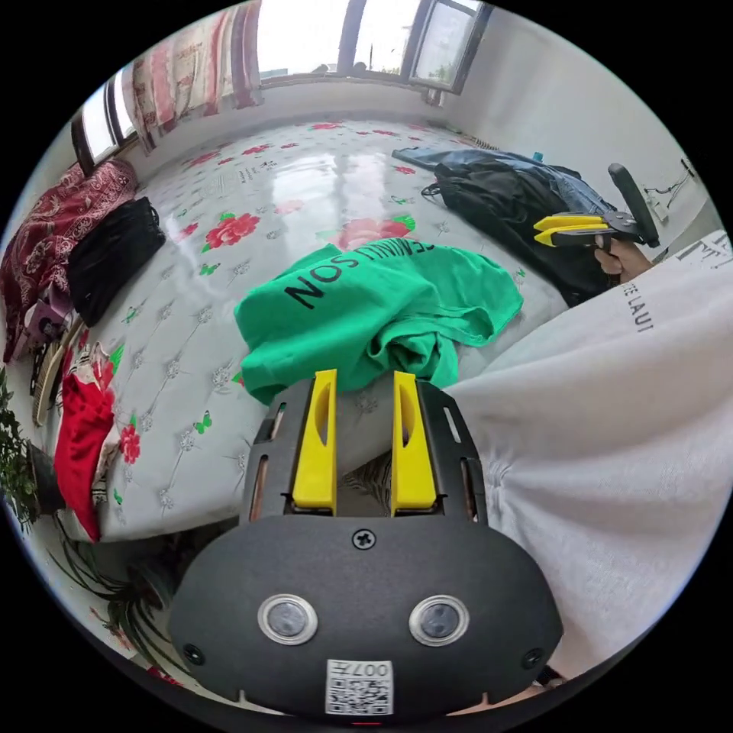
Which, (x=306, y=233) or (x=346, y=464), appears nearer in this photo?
(x=346, y=464)

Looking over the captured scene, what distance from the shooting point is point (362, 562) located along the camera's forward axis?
4.1 centimetres

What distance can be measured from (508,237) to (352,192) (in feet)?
1.275

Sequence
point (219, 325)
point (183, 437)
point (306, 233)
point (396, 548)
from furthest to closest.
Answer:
point (306, 233) > point (219, 325) > point (183, 437) > point (396, 548)

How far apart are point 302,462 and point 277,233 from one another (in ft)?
1.427

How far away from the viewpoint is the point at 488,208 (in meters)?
0.367

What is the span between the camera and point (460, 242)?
38.3 cm

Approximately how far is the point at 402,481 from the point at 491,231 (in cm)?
57.1

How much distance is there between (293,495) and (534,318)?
1.559 feet

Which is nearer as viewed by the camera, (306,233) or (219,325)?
(219,325)

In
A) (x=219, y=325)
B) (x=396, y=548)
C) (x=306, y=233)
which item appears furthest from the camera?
(x=306, y=233)

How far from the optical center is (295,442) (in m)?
0.077

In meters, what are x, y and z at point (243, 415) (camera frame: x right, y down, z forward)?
(-0.158, 0.055, 0.243)

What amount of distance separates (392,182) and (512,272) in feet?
1.317

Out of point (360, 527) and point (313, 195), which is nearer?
point (360, 527)

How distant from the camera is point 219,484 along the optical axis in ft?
0.694

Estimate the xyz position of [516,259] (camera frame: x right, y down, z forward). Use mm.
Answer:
(354, -270, 399)

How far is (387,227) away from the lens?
370mm

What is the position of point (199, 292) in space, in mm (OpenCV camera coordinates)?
(-297, -141, 293)

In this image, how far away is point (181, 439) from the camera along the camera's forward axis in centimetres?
22.1

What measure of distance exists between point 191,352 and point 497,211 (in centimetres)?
70.8

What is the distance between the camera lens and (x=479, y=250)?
0.383 metres

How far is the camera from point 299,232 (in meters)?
0.347
